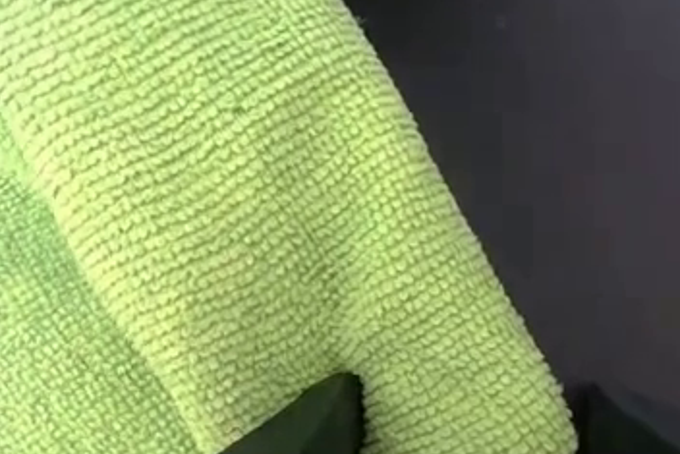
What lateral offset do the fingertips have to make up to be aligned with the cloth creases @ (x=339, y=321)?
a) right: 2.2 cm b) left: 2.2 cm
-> b)
